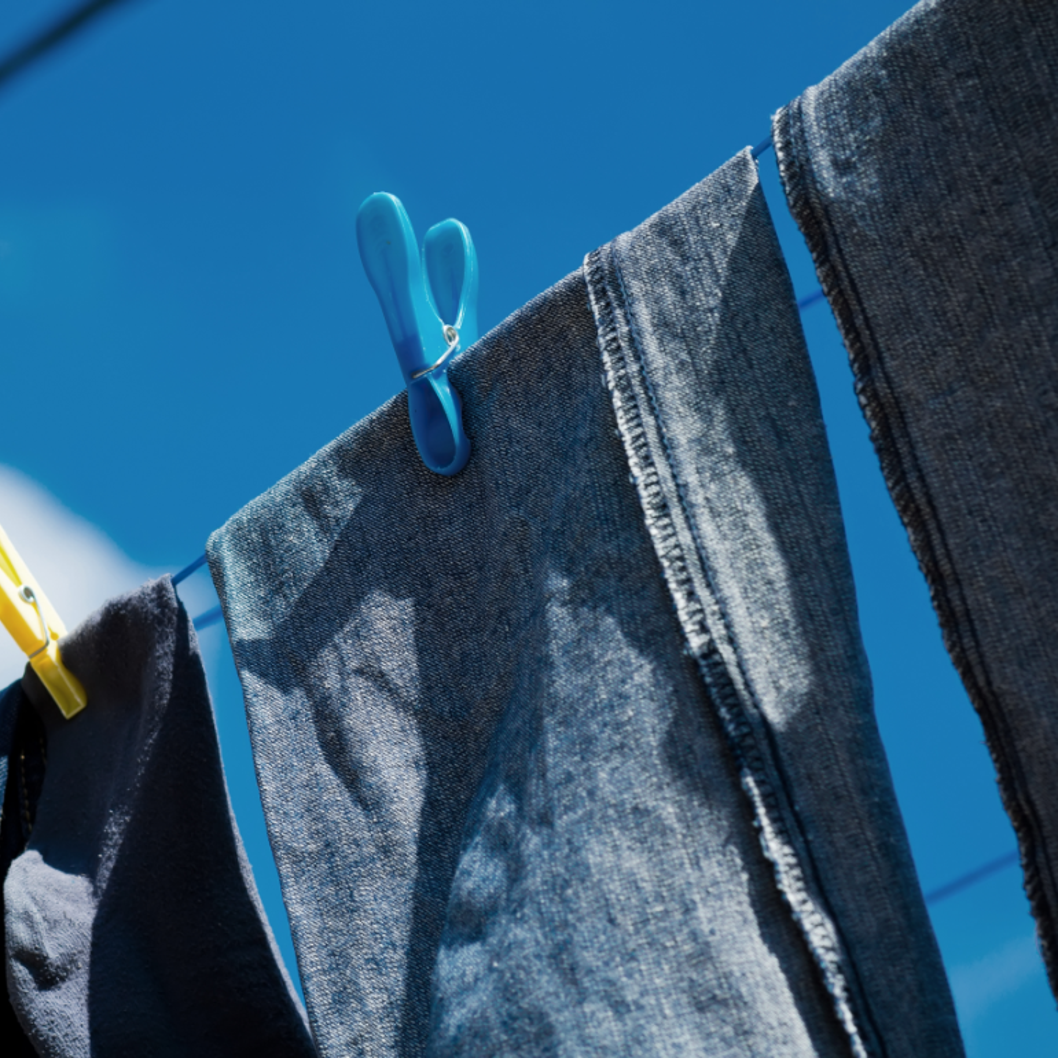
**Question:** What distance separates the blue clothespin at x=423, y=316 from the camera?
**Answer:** Maybe 40.8 centimeters.

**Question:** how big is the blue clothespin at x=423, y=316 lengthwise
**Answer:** Looks like 6.9 centimeters.

